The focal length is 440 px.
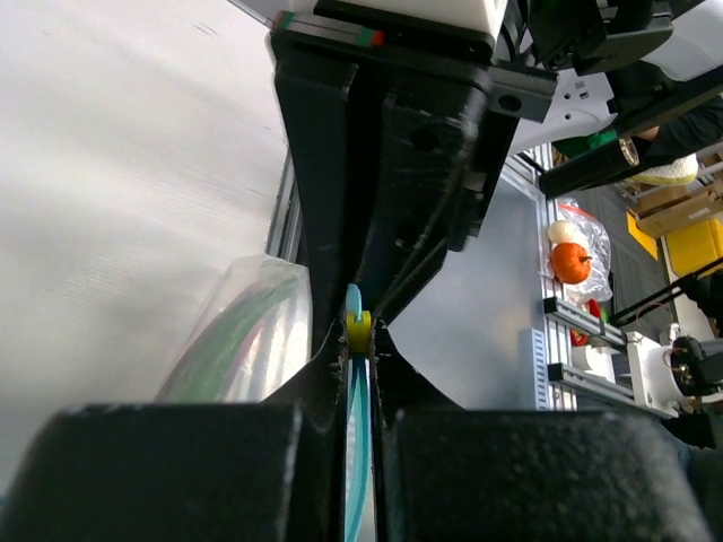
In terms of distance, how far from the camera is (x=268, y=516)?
0.03 m

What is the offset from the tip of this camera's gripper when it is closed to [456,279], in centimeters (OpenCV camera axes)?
(14.1, -1.0, 52.1)

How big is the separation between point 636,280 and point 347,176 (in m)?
3.73

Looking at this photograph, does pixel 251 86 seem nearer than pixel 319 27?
No

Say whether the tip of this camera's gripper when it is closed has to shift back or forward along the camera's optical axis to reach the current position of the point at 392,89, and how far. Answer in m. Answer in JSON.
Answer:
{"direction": "back", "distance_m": 0.042}

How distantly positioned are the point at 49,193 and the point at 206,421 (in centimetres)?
42.6

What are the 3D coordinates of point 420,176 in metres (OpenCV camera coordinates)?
(0.015, -0.026, 0.120)

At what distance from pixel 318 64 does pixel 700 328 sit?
12.960 feet

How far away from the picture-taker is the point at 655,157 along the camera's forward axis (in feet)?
4.75

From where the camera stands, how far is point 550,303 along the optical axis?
795mm

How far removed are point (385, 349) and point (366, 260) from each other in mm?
39

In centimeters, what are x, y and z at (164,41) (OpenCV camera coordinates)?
(-22.0, -25.5, 47.8)

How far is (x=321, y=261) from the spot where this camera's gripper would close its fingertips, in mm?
26

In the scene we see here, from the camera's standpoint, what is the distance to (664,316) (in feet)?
10.53

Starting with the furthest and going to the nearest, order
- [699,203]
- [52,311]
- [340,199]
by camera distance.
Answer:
[699,203] → [52,311] → [340,199]

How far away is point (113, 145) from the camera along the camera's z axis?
0.41 m

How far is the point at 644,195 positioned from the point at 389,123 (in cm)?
438.0

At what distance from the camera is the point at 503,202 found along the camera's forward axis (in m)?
0.82

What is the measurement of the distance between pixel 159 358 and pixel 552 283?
0.71 meters

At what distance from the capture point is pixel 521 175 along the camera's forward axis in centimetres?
89.5

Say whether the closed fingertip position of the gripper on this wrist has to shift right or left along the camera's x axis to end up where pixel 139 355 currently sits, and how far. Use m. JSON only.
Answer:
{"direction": "left", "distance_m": 0.192}

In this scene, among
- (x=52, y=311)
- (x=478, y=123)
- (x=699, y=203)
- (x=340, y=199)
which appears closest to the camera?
(x=478, y=123)

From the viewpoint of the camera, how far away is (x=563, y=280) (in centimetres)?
85.1

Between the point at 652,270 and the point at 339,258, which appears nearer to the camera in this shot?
the point at 339,258

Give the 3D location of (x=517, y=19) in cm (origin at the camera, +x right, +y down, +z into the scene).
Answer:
(5.4, -9.1, 15.6)

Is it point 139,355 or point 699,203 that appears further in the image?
point 699,203

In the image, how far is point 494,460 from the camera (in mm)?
32
